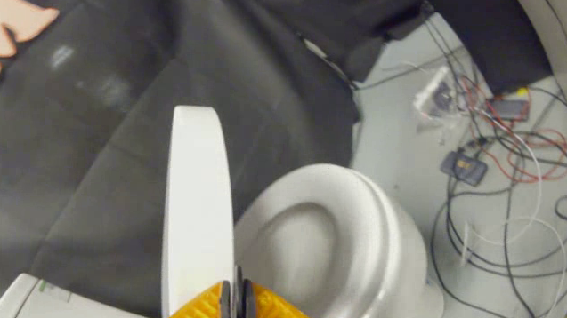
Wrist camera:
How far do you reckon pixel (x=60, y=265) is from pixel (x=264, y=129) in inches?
27.0 in or so.
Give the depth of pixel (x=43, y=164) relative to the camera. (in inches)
About 18.8 in.
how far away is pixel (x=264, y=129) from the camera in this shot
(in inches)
It's roughly 33.0 in from the lens.
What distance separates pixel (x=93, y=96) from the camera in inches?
Approximately 22.1 in.
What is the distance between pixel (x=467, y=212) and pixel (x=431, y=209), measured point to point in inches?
They're about 3.5 in apart.
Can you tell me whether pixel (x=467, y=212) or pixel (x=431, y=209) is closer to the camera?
That's pixel (x=467, y=212).
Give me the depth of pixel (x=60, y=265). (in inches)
Roughly 18.5 in from the viewpoint.
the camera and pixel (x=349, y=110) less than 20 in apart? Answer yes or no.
no
